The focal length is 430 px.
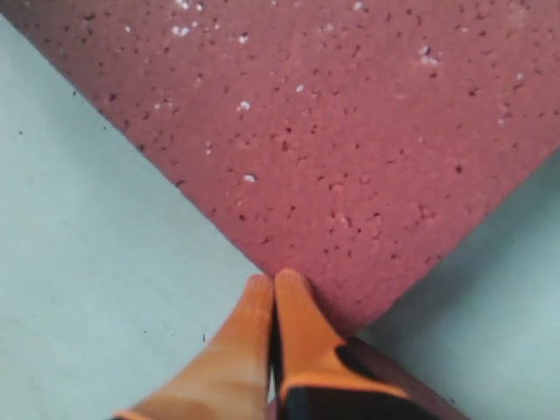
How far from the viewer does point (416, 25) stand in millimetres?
109

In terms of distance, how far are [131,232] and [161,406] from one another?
0.129 meters

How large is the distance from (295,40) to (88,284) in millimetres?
135

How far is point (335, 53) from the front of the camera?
11.3 centimetres

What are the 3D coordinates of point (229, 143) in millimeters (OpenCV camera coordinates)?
(-14, -13, 119)

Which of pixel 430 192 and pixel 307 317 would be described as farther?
pixel 430 192

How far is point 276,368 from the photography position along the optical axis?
10.1 centimetres

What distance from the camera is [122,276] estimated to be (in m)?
0.181

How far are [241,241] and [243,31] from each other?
0.187ft

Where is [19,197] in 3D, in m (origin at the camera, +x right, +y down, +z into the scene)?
(-0.111, 0.002, 0.187)

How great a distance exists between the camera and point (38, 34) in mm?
123

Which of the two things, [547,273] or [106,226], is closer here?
[547,273]

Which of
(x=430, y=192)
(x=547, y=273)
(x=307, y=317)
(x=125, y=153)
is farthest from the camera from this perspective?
(x=125, y=153)

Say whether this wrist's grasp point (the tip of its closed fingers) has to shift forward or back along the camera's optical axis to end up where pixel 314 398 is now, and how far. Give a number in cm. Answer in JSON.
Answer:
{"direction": "back", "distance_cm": 5.6}

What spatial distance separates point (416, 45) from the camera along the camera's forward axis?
0.110 meters

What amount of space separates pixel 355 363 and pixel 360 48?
76mm

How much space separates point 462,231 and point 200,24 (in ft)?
0.290

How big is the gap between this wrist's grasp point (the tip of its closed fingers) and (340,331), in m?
0.020

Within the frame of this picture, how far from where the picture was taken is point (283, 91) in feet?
0.379

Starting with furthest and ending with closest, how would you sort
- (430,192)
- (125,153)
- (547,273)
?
(125,153), (547,273), (430,192)

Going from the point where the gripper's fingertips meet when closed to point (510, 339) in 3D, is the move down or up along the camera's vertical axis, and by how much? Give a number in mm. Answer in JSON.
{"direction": "down", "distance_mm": 22}

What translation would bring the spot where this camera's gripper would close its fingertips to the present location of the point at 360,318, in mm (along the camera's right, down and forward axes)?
(24, 3, 1)

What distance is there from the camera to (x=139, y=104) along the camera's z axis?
121mm

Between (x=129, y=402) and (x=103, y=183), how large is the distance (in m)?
0.092

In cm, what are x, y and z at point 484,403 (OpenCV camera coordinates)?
(7.6, 7.8, 16.1)

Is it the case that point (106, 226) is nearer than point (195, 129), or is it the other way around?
point (195, 129)

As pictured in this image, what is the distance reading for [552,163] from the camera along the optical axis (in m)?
0.156
